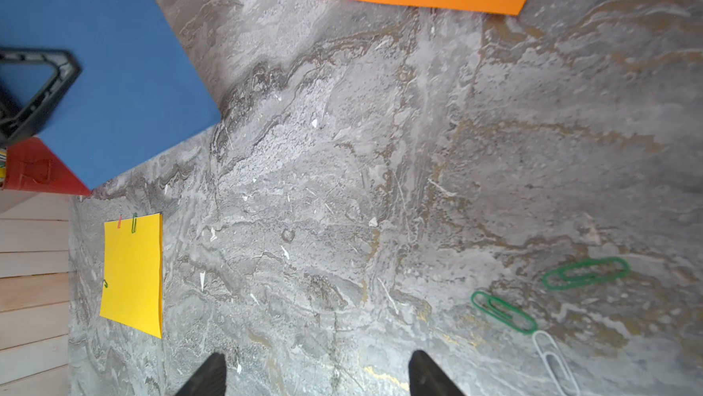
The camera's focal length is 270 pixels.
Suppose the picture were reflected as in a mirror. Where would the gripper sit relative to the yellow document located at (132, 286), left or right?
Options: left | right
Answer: left
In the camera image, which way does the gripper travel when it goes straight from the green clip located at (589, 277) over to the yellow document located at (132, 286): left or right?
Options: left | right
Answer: left
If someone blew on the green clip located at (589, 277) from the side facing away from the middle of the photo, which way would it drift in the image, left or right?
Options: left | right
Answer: left
